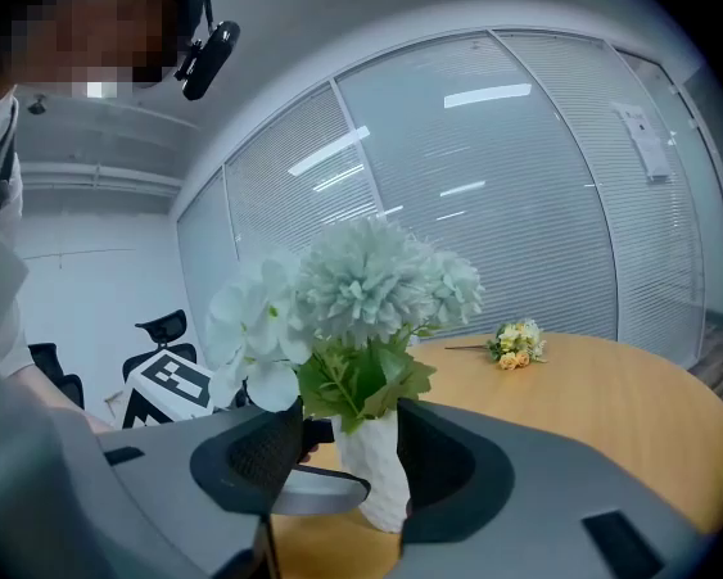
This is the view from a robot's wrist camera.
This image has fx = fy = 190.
> how far away is the surface at <174, 308> from the camera in this shot
Answer in millimeters. Roughly is fine.
1495 mm.
> how far away is the surface at <335, 175> from the camera in this shot
Answer in millimeters. Roughly is fine.
965 mm.
> how far away is the surface at <297, 316> from the camera in this shot
Answer in millimeters. Roughly is fine.
76 mm.
> how far away is the surface at <465, 217> from the camera in this shot
Answer in millimeters. Roughly is fine.
785 mm.
